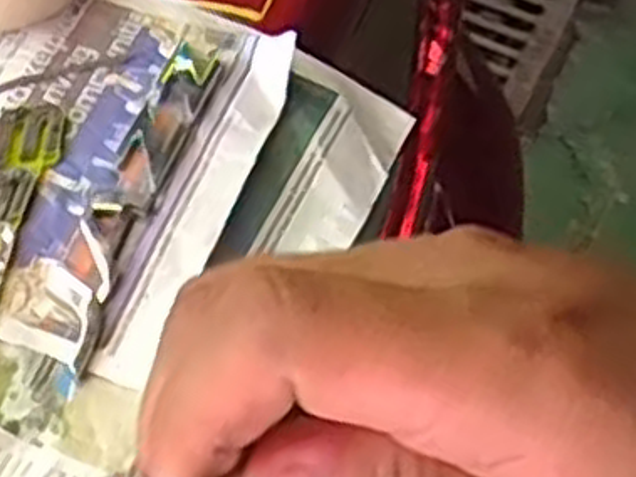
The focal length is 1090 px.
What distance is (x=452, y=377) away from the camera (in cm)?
17.7

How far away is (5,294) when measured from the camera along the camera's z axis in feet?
1.11

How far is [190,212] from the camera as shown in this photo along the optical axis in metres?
0.36

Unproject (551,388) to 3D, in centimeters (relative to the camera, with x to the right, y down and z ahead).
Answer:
(3.6, 2.4, 18.1)

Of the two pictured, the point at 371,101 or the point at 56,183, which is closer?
the point at 56,183

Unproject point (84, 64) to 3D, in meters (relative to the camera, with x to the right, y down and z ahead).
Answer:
(-0.087, -0.065, 0.401)

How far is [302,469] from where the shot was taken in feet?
0.64

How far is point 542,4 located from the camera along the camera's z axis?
2161mm

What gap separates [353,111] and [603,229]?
1431 mm

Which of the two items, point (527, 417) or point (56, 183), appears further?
point (56, 183)

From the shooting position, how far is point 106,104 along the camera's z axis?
389 millimetres

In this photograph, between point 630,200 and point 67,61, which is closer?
point 67,61

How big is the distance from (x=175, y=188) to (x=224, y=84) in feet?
0.17

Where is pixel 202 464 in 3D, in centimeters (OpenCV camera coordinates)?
(-1.9, 3.7, 17.8)

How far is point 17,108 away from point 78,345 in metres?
0.10

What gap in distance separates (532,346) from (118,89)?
0.813 ft

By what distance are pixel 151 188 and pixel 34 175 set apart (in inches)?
1.61

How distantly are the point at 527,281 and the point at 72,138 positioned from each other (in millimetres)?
223

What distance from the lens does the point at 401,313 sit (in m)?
0.18

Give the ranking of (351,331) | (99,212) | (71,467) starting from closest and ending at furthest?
(351,331)
(71,467)
(99,212)

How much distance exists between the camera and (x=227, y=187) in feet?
1.22

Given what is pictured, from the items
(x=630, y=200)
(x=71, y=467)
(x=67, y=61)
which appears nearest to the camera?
(x=71, y=467)

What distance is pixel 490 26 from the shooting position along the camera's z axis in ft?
6.94
